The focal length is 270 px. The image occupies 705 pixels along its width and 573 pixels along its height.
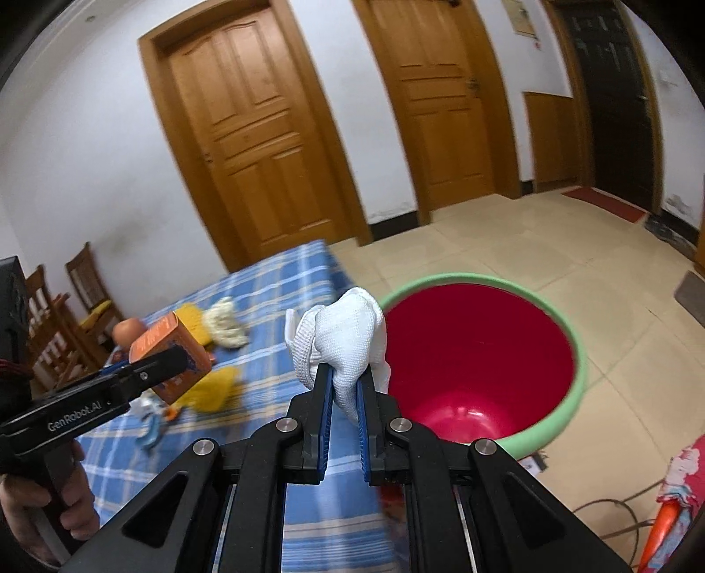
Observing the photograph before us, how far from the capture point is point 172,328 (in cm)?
15.9

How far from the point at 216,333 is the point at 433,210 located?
1.987 m

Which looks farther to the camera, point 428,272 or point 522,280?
point 428,272

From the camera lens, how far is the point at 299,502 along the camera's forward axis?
152 millimetres

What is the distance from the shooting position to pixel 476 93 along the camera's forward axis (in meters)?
1.461

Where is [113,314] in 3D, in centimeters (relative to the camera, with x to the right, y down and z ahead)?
(-171.2, 9.3, 145.8)

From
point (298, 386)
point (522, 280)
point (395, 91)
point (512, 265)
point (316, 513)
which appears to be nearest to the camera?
point (316, 513)

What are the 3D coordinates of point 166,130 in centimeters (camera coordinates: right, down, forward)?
(-106.8, -101.3, 111.3)

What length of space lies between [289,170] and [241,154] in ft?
1.155

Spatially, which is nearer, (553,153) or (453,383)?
(453,383)

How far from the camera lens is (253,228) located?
71.09 inches

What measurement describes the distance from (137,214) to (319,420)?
1.934 m

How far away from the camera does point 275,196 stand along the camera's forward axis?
1716 millimetres

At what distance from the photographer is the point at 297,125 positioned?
1473 millimetres

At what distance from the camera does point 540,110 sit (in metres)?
1.341

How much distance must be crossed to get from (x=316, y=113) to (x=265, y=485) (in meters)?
1.721

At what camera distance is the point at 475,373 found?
381 millimetres
